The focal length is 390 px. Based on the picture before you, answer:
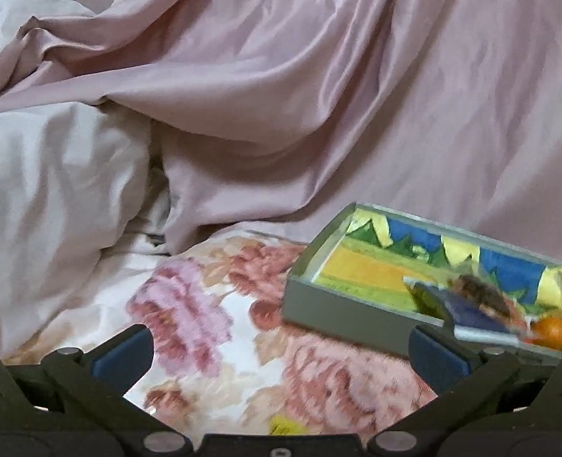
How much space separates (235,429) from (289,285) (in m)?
0.113

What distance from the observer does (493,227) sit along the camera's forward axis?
20.12 inches

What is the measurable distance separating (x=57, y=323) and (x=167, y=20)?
391 millimetres

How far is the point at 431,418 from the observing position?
63 mm

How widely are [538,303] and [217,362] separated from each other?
1.150ft

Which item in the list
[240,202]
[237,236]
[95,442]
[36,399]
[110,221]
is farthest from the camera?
[240,202]

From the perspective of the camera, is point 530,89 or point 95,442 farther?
point 530,89

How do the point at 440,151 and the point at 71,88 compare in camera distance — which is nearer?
the point at 71,88

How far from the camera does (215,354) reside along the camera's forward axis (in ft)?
1.011

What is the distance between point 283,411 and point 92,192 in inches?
9.63

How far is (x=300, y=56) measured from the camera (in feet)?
1.259

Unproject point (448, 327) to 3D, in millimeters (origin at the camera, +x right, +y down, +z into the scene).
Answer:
(107, 63, 231)

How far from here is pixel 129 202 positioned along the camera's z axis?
385 millimetres

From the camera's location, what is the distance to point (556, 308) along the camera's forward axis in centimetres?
35.9

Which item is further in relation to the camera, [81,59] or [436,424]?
[81,59]

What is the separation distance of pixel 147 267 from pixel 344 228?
22.9 centimetres

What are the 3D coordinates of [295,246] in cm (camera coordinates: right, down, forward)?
(1.5, 1.9, 41.4)

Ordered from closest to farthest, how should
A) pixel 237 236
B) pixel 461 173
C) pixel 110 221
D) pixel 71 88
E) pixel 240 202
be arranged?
pixel 71 88, pixel 110 221, pixel 237 236, pixel 240 202, pixel 461 173

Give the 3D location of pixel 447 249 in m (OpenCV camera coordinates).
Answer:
(0.205, 0.026, 0.457)

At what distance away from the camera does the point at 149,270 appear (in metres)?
0.379

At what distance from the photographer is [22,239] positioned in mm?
250

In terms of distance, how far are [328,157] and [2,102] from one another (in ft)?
1.259

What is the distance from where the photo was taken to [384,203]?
1.821ft
